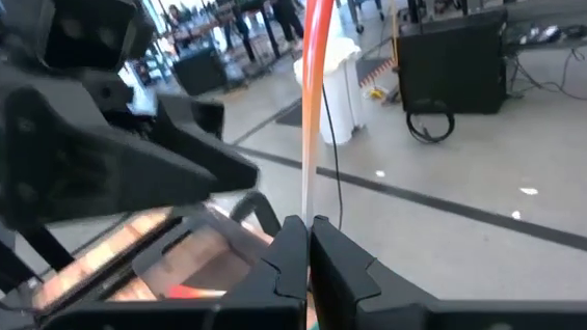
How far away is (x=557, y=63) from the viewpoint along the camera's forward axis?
2.366 metres

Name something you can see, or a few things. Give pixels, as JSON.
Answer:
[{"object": "orange handle", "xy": [307, 208]}]

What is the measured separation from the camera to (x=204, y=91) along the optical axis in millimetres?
4694

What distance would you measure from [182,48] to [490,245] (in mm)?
4431

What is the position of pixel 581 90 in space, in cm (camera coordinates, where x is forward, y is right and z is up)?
(205.7, 169.9, 43.8)

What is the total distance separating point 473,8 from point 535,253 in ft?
5.516

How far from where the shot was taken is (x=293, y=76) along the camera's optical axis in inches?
160.30

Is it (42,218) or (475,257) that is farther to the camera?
(475,257)

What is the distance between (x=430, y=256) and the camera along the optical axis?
1.419m

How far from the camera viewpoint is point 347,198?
1.905 m

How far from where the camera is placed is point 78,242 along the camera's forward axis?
2326 millimetres

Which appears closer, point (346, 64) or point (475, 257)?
point (475, 257)

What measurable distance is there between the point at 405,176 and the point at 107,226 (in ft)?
6.846

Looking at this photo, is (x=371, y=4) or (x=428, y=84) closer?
(x=428, y=84)

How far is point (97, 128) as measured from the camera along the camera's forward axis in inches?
4.88

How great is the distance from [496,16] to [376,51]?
1955 millimetres

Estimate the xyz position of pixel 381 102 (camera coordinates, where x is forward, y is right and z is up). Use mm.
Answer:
(2778, 714, 510)

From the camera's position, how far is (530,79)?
7.395 feet
